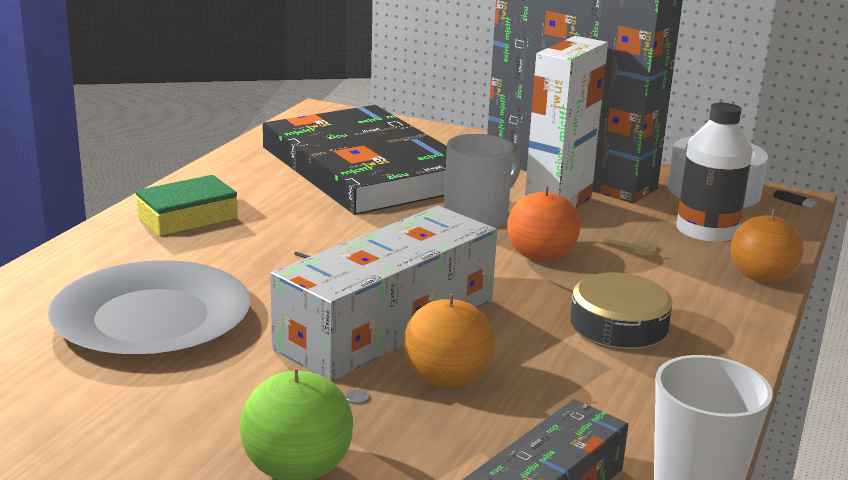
Say which is more distant from the camera: the box seen at 377,289 or the spot at pixel 363,226. Answer in JSON. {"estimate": "spot at pixel 363,226"}
Between the spot at pixel 433,142 and the can seen at 621,311, which is at greater depth? Answer in JSON. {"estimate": "spot at pixel 433,142"}
From the camera's point of view, which is nearer: the spot at pixel 89,115 or the spot at pixel 572,230? Answer in JSON. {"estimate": "spot at pixel 572,230"}
Estimate how far from the lens the spot at pixel 247,43 is. Report lengths in cm. Answer in JSON. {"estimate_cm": 370.0}
